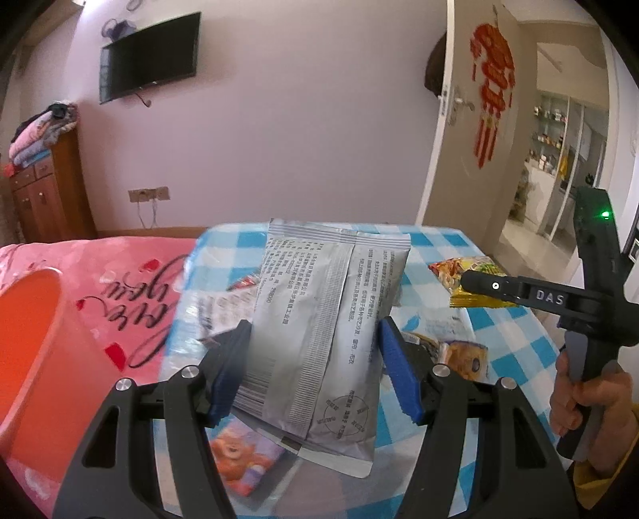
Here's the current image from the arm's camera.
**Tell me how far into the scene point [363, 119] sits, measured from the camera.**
About 121.4 cm

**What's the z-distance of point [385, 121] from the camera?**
About 122.3 cm

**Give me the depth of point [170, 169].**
About 126.8 cm

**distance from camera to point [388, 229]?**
About 51.8 cm

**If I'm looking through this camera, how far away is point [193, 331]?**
About 26.4 cm

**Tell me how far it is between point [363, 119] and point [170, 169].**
About 120.9 cm

